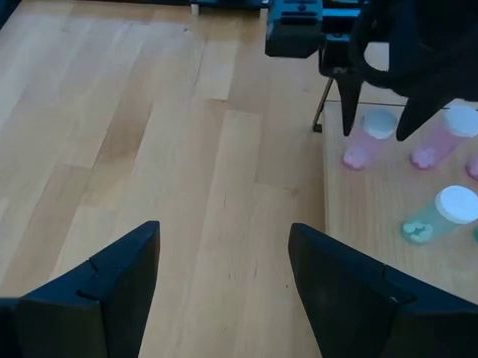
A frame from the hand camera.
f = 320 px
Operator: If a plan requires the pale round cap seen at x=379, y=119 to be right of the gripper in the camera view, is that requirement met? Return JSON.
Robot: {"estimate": "yes"}
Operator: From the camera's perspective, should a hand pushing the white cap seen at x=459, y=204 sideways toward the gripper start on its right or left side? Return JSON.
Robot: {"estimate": "right"}
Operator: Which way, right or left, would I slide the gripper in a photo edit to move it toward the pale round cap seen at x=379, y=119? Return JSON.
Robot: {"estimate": "right"}
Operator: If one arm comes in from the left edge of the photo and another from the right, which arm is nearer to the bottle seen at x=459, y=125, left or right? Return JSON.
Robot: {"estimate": "right"}
